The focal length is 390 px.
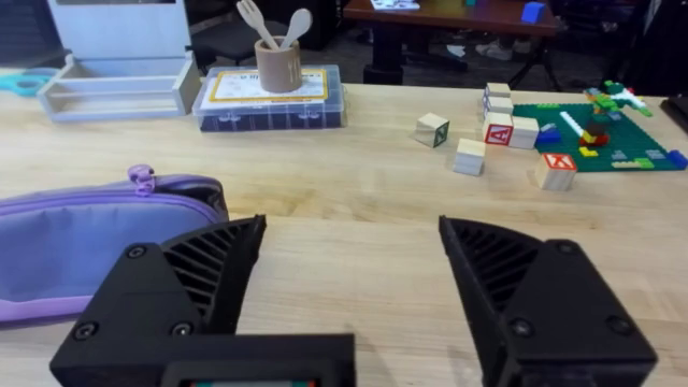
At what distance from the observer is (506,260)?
139 millimetres

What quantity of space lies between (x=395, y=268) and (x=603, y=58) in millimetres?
3187

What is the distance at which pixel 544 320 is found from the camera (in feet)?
0.35

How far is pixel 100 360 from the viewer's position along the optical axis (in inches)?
3.85

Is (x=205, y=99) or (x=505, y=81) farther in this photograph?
(x=505, y=81)

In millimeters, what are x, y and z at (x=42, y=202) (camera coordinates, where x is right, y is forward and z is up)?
(-218, 279, -11)

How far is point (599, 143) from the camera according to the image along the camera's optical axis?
0.49 m

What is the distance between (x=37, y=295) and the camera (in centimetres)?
29.8

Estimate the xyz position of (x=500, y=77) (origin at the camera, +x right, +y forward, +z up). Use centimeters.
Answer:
(104.5, 271.5, 76.0)

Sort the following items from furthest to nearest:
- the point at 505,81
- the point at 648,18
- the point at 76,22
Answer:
1. the point at 505,81
2. the point at 648,18
3. the point at 76,22

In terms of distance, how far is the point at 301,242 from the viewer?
14.99 inches

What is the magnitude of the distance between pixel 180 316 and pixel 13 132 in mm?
586

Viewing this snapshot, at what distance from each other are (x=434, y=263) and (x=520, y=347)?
0.869 feet

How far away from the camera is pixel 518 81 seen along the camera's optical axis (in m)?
2.31

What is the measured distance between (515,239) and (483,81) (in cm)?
276.6

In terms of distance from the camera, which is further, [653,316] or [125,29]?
[125,29]

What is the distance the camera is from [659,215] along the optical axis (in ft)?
1.35

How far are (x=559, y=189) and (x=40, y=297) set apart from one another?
0.50 meters

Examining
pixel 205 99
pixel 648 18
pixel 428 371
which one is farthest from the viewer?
pixel 648 18

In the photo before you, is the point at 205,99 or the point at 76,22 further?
the point at 76,22

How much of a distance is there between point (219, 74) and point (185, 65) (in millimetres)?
62

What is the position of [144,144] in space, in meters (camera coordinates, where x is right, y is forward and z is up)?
(-0.262, 0.505, 0.056)

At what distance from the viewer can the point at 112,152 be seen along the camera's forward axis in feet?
1.61
